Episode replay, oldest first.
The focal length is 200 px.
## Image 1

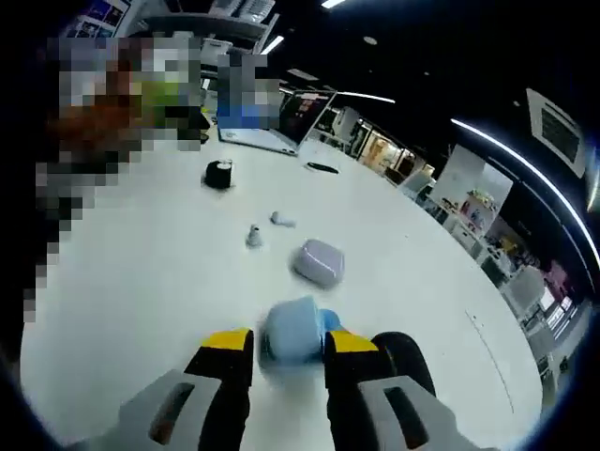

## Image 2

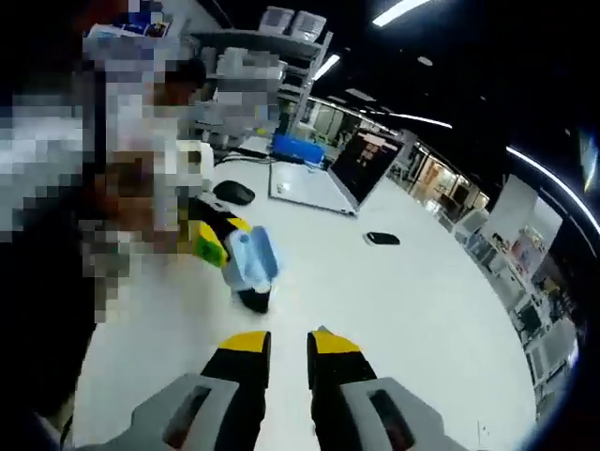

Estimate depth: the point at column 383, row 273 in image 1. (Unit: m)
~0.244 metres
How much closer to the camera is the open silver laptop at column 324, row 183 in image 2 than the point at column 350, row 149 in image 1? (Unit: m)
4.362 metres
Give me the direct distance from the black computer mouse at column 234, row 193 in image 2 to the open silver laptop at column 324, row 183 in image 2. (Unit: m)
~0.358 metres
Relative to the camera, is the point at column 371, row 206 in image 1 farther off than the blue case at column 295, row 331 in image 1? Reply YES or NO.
YES
